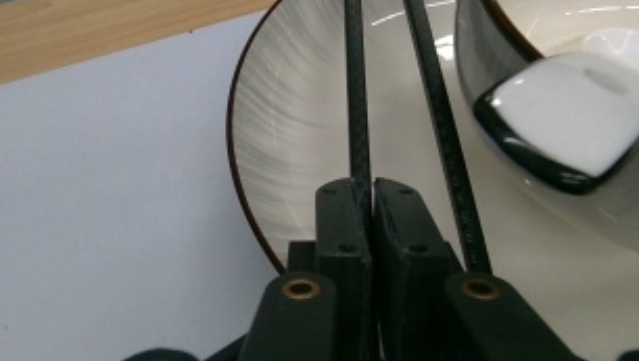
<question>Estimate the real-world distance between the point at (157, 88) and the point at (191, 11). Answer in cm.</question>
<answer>approx 7.8 cm</answer>
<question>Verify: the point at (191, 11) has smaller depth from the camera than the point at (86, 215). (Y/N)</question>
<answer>N</answer>
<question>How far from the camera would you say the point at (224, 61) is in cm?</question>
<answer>About 19.0 cm.</answer>
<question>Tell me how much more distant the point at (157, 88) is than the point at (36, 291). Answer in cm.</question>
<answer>Around 4.4 cm, I think.</answer>
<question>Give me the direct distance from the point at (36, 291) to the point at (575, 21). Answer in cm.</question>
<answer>The distance is about 18.4 cm.</answer>
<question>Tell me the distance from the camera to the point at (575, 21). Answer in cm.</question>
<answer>13.4 cm from the camera.</answer>
